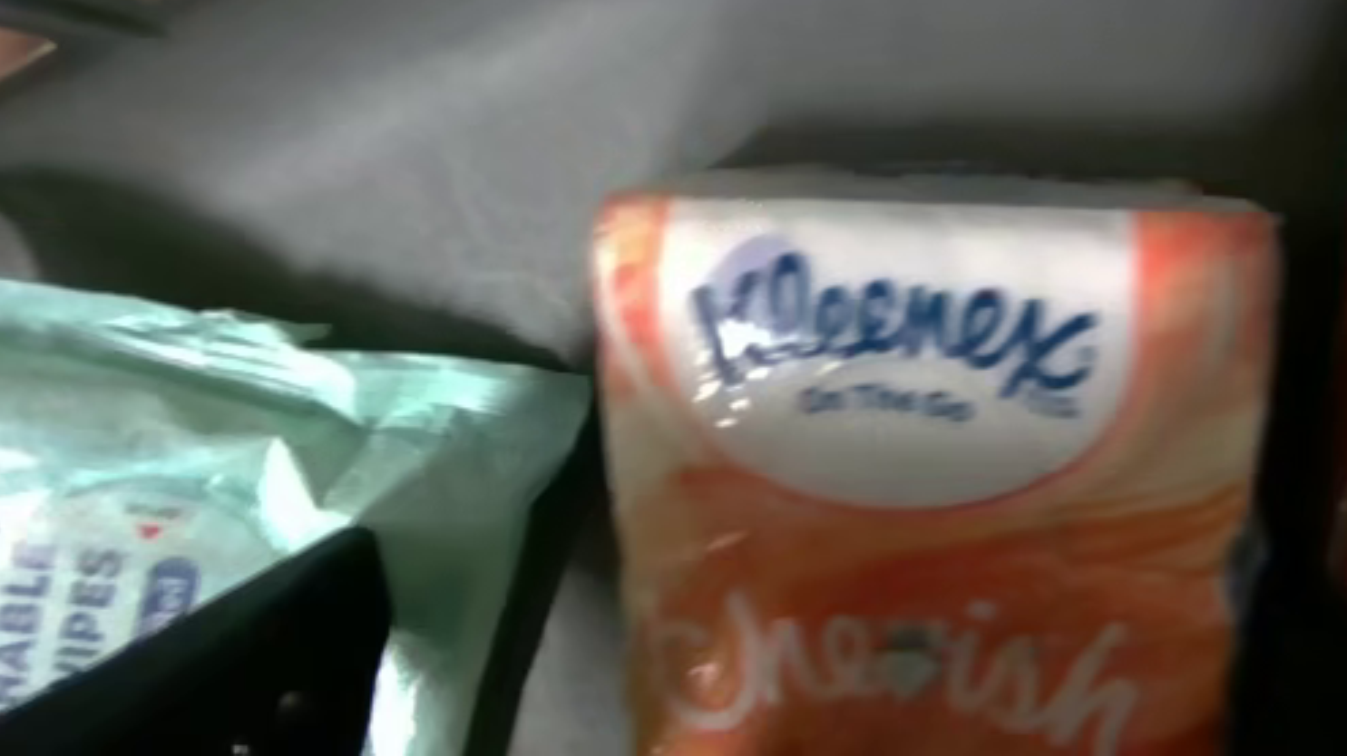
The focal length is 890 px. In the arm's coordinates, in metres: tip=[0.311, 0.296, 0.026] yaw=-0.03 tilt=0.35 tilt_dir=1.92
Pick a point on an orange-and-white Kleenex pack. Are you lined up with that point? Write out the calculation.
Orange-and-white Kleenex pack: at (940, 363)
Where the gripper would land: (765, 579)
Gap right in the picture ≈ 0.017 m
Gap up in the picture ≈ 0.030 m
Picture right, in the arm's axes = (cos(yaw), sin(yaw)) = (cos(-0.03), sin(-0.03)) = (1.000, -0.030)
Picture up, in the arm's axes = (-sin(yaw), cos(yaw)) = (0.030, 1.000)
Move = gap right × picture right + gap up × picture up = 0.017 × (1.000, -0.030) + 0.030 × (0.030, 1.000) = (0.018, 0.029) m
New position = tip + move = (0.311, 0.296) + (0.018, 0.029) = (0.329, 0.325) m
Distance to move = √(0.018² + 0.029²) = 0.034 m
Lined up (within 0.02 m)? 0.034 ≥ 0.02, so no
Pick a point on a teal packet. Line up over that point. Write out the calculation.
Teal packet: at (142, 447)
Where the gripper would land: (765, 579)
Gap right in the picture ≈ -0.065 m
Gap up in the picture ≈ 0.014 m
Picture right, in the arm's axes = (cos(yaw), sin(yaw)) = (cos(-0.03), sin(-0.03)) = (1.000, -0.030)
Picture up, in the arm's axes = (-sin(yaw), cos(yaw)) = (0.030, 1.000)
Move = gap right × picture right + gap up × picture up = -0.065 × (1.000, -0.030) + 0.014 × (0.030, 1.000) = (-0.065, 0.016) m
New position = tip + move = (0.311, 0.296) + (-0.065, 0.016) = (0.246, 0.312) m
Distance to move = √((-0.065)² + 0.016²) = 0.067 m
Lined up to begin with (within 0.02 m)? 0.067 ≥ 0.02, so no
